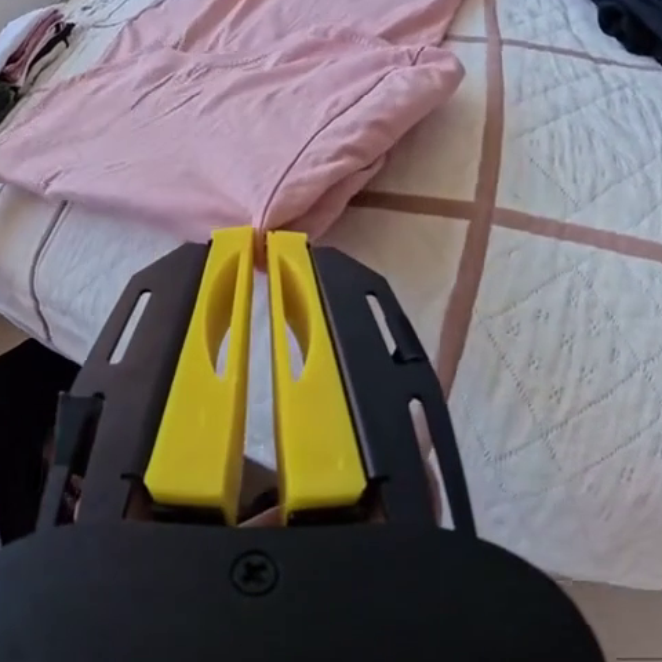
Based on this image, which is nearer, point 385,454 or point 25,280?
point 385,454

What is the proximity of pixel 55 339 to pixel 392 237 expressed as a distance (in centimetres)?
30.0

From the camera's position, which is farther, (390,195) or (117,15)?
(117,15)

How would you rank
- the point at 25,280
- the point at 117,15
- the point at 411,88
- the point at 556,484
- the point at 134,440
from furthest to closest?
the point at 117,15 > the point at 25,280 > the point at 411,88 > the point at 556,484 > the point at 134,440

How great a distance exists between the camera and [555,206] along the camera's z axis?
0.179 m

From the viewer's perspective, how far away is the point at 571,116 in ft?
0.640

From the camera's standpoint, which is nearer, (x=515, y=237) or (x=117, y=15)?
(x=515, y=237)

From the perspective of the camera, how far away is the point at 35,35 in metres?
0.411

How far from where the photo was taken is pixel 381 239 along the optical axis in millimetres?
199

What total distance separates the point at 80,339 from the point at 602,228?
0.351m

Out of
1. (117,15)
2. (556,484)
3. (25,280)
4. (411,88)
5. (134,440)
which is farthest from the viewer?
(117,15)

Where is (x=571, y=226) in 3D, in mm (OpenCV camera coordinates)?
(123, -48, 174)

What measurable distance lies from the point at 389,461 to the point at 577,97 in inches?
10.34

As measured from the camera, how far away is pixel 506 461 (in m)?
0.161

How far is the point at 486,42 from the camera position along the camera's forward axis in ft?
0.764

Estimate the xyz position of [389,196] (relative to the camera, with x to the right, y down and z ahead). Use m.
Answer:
(0.034, -0.072, 0.205)

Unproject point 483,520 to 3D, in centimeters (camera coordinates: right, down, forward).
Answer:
(7.5, 9.0, 17.0)

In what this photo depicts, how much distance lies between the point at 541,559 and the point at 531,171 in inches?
7.67

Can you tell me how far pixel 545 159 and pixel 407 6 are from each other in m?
0.207

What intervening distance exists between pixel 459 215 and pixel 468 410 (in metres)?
0.095

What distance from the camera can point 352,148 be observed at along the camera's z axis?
171mm

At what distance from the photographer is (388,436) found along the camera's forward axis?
0.073 m

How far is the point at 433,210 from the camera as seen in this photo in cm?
19.6
